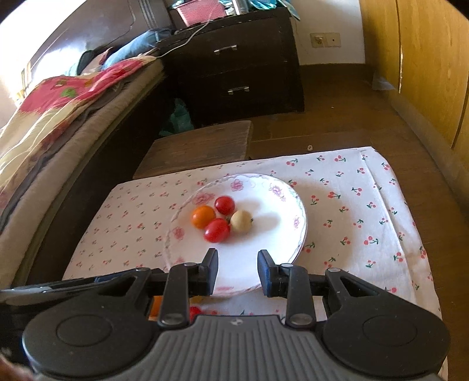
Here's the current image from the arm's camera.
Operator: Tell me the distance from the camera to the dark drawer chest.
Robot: 0.793 m
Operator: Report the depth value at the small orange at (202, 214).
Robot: 0.295 m
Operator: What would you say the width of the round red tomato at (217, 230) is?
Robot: 0.032 m
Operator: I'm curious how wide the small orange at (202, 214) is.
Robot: 0.035 m
